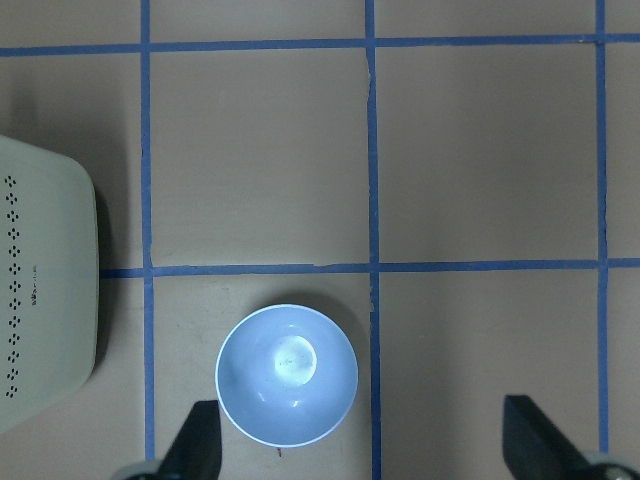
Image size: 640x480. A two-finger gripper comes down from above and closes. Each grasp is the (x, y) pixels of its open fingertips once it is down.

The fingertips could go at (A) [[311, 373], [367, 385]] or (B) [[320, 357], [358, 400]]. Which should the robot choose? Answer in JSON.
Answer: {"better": "A", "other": "slips"}

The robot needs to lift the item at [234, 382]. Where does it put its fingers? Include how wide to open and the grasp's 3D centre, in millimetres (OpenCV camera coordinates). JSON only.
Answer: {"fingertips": [[312, 376], [363, 391]], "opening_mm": 53, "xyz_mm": [15, 143, 466]}

